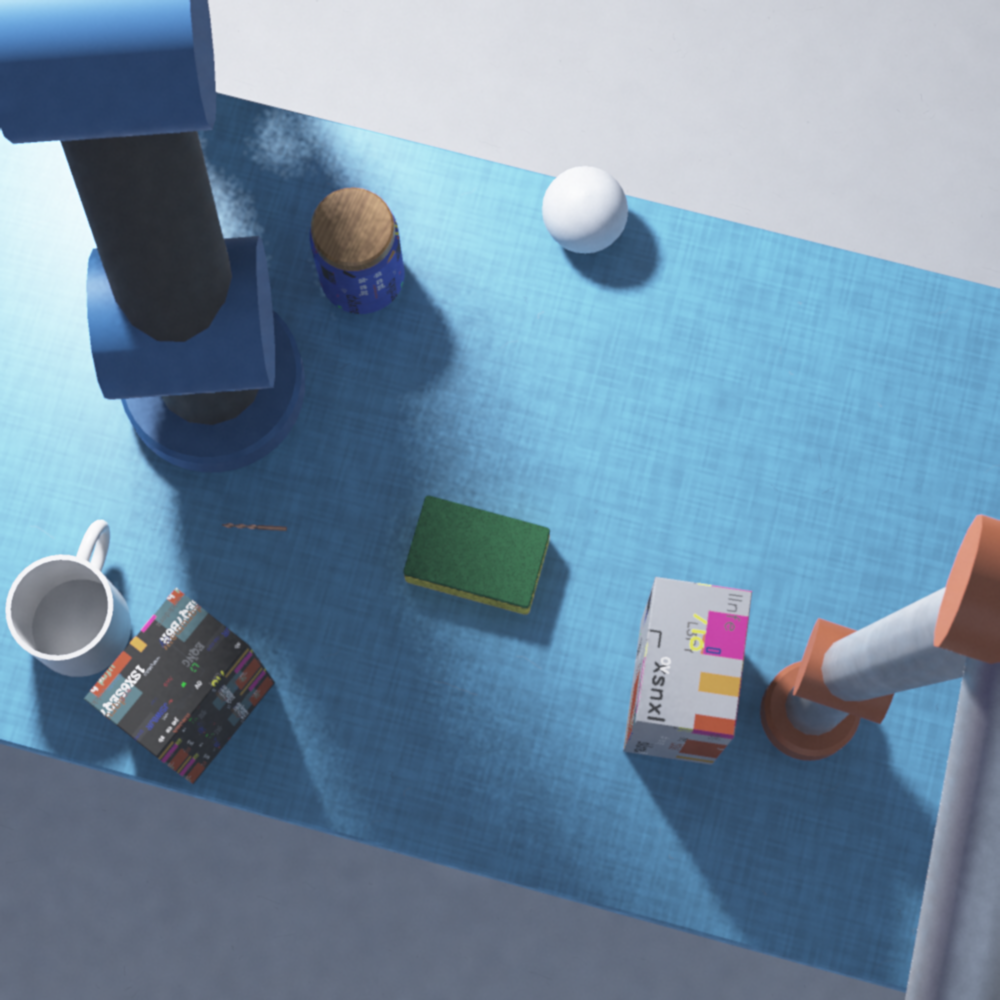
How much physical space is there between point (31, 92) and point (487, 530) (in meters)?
0.54

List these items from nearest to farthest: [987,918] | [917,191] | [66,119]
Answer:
[987,918]
[66,119]
[917,191]

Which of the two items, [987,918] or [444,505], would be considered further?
[444,505]

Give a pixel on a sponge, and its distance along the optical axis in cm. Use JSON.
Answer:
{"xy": [476, 554], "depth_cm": 154.9}

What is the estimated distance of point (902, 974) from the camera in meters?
1.50

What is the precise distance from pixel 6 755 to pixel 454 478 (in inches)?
32.96

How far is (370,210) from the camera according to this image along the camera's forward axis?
1.53 meters

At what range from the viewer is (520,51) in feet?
7.89

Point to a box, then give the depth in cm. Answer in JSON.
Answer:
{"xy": [688, 671], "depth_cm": 139.6}

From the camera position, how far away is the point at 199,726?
1430 millimetres

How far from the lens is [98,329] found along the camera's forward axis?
4.607 ft

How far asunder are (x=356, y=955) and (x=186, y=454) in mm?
785

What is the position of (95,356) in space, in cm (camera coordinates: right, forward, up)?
(-27.5, 141.0, 9.8)

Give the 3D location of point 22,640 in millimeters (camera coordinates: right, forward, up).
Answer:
(-345, 1497, -101)

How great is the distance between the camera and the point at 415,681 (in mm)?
1558

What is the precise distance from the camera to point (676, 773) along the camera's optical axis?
154.0cm

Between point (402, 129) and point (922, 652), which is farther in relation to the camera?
point (402, 129)

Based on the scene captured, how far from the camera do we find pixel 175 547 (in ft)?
5.20

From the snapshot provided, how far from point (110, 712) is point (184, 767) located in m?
0.11
